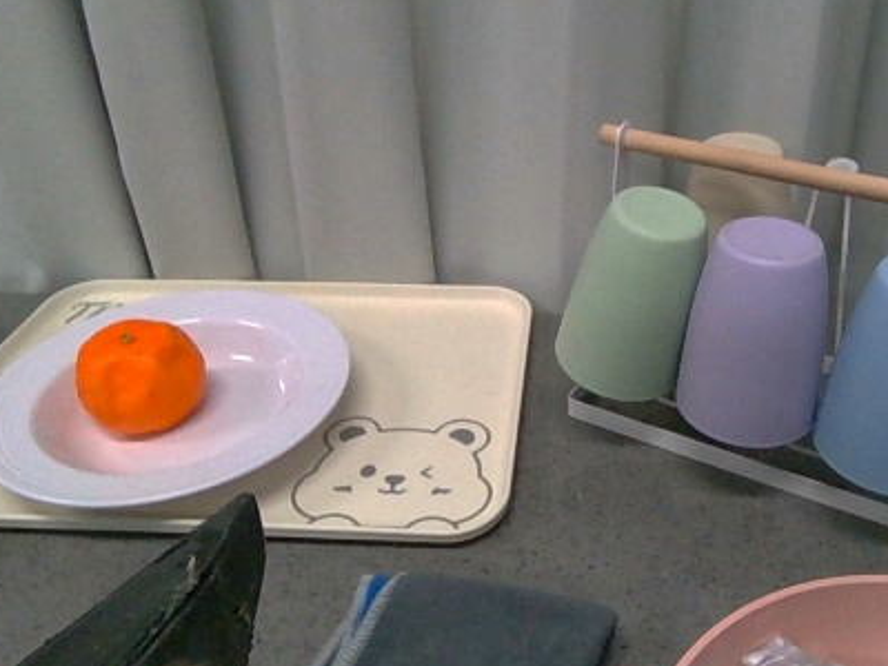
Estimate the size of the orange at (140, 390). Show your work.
Physical size ≈ 7.1 cm
Endpoints: (140, 320), (140, 434)
Apparent size = 434 − 320 = 114 px
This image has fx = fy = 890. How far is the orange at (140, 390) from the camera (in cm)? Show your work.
Distance = focal length × physical size / apparent size = 890 × 7.1 / 114 = 55.4 cm
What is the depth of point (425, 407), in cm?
58.6
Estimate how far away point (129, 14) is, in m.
0.57
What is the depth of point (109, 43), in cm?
58.2
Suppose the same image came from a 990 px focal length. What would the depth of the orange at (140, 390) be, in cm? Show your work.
Distance = focal length × physical size / apparent size = 990 × 7.1 / 114 = 61.7 cm
